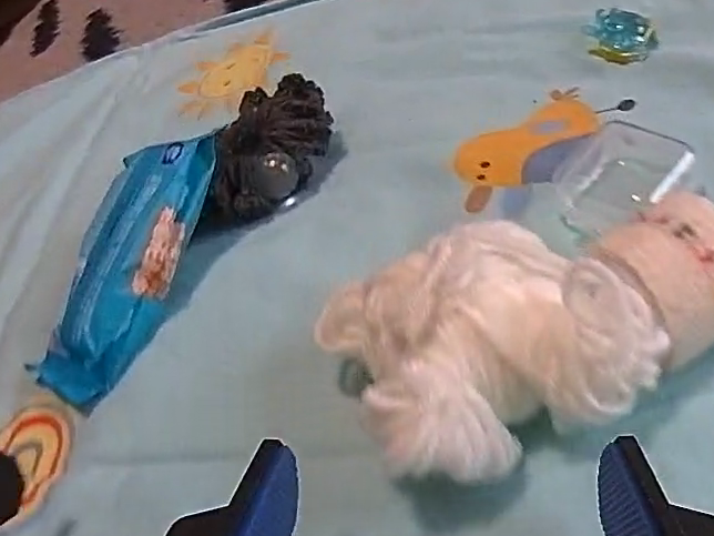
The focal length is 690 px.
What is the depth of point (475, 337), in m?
0.13
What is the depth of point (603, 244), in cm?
14.3
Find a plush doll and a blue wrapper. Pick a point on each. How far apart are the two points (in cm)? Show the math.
Plush doll: pixel (483, 332), depth ≈ 13.3 cm
Blue wrapper: pixel (132, 246), depth ≈ 19.4 cm
Difference across the image ≈ 10.5 cm
Depth difference = 19.4 - 13.3 = 6.1 cm
Total distance = √(difference across the image² + depth difference²) = √(10.5² + 6.1²) = 12.1 cm
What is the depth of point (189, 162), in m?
0.21
